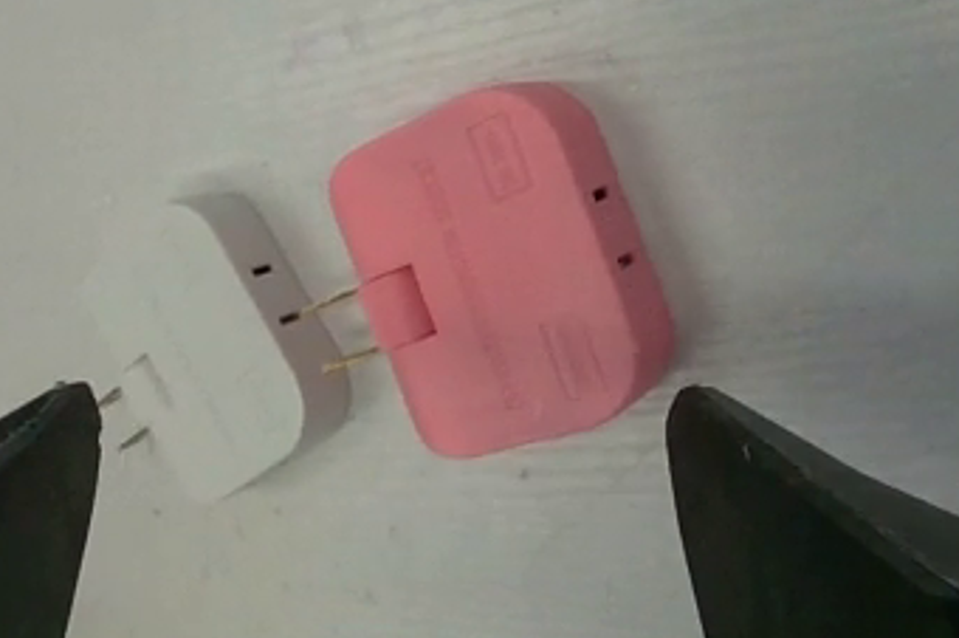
> If the image were flipped left-to-right, on which side of the white plug near (x=235, y=382) would the pink plug near (x=511, y=292) be, left or right?
Left.
> If paper is unrolled rightward across the image from beyond both, which of the pink plug near (x=511, y=292) or the white plug near (x=235, y=382) vanishes under it second?
The pink plug.
